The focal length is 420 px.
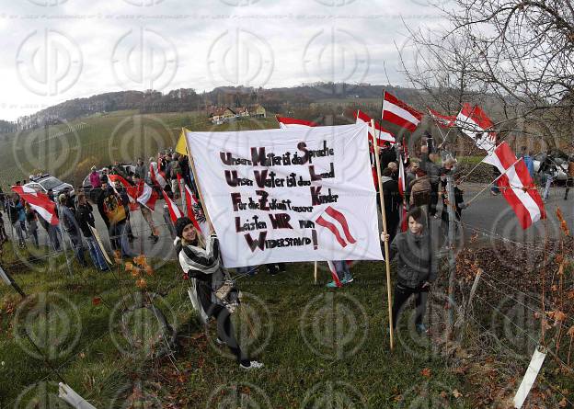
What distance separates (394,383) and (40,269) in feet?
27.6

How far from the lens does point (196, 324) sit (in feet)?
20.3

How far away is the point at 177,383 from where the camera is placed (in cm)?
495

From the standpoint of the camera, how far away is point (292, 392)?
15.2ft

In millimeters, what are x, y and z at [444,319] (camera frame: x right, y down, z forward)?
(2149, 1566, 5750)

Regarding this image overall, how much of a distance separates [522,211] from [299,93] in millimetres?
20528

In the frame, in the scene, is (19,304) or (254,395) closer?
(254,395)

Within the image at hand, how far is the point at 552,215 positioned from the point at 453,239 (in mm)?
8814

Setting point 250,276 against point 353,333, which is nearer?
point 353,333

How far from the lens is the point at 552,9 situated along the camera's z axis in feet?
17.0

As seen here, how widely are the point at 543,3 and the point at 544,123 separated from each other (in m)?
1.49

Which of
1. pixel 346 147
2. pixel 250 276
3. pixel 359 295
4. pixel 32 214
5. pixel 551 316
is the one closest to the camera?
pixel 551 316

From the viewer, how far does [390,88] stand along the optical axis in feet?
42.2

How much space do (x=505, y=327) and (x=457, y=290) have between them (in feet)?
2.85

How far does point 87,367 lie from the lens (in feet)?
16.9

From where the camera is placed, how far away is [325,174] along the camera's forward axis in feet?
17.2

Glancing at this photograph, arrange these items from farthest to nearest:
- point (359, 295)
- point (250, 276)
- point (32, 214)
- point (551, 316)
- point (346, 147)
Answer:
point (32, 214)
point (250, 276)
point (359, 295)
point (346, 147)
point (551, 316)

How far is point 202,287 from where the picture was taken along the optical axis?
4.90 meters

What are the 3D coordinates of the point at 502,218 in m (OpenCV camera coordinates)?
(5.91, 0.38, 11.57)

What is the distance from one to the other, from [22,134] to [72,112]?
17.0 feet

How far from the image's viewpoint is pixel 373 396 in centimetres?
450

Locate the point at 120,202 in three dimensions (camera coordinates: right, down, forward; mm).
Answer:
(-4031, -45, 10250)
